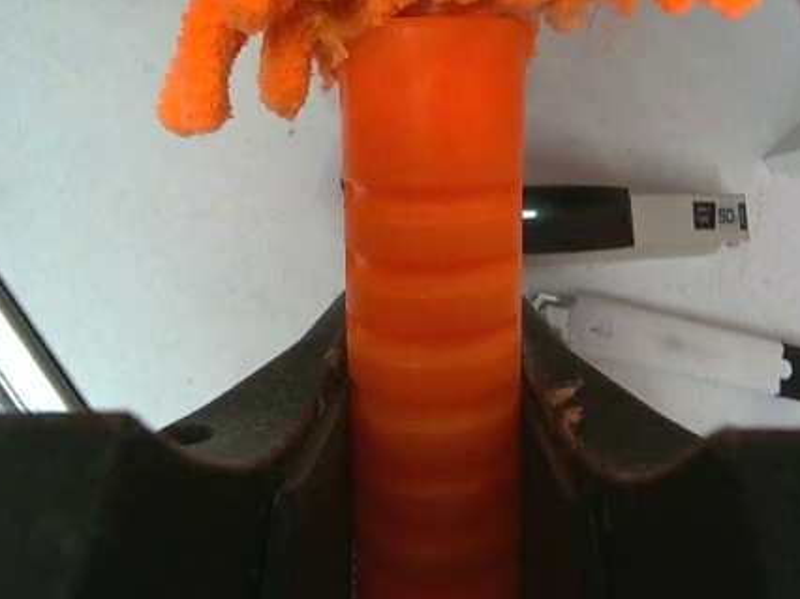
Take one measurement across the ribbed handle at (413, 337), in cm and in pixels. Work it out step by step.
Physical size ≈ 2.2 cm
Edge pixels: (350, 337), (519, 337)
Size in the image = 519 − 350 = 169 px
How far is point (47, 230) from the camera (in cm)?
28.3
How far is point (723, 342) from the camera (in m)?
0.36
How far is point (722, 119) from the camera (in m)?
0.40
